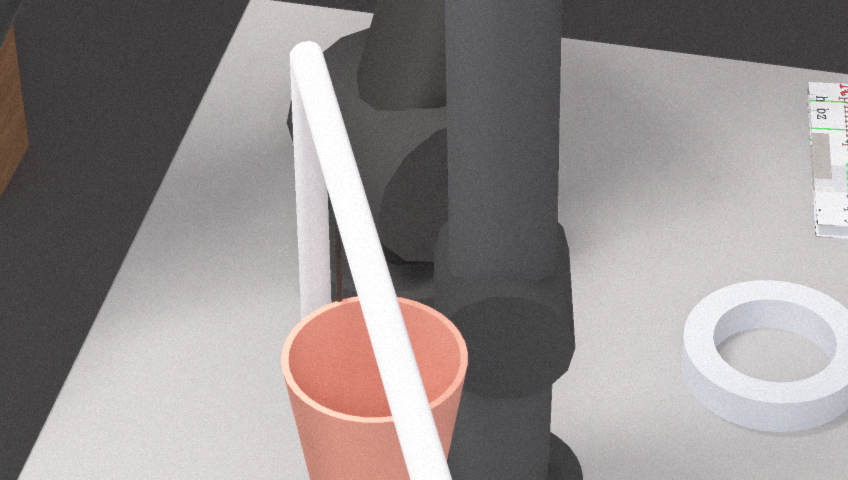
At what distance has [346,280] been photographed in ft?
5.113

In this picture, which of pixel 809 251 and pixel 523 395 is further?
pixel 809 251

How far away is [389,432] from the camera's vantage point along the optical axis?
1.029 meters

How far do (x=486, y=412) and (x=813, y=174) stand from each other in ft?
1.404

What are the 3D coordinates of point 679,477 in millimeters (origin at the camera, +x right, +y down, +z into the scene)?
(152, 141, 1475)

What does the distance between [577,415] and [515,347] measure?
0.215 meters

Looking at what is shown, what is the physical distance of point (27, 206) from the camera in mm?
3116

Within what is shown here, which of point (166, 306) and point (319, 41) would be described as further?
point (319, 41)

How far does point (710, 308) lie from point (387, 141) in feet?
0.766

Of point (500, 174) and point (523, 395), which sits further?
point (523, 395)

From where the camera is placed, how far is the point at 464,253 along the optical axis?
1.297 meters

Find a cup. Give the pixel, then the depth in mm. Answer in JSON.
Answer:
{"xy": [355, 387], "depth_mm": 1103}

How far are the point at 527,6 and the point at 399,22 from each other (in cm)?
30.1

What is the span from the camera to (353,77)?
1533 mm

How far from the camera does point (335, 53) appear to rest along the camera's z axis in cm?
155.0

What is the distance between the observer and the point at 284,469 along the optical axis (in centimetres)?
148.0

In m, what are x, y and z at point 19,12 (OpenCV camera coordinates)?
(-0.560, -0.315, 3.440)

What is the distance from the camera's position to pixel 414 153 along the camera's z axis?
1.483 metres
